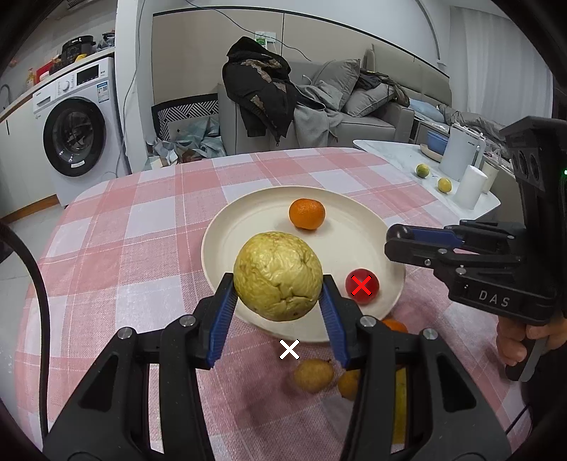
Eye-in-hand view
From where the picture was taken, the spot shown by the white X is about 5.7 inches away.
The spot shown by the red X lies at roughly 6.4 inches from the camera.
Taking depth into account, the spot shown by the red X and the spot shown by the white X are 3.0 inches apart.
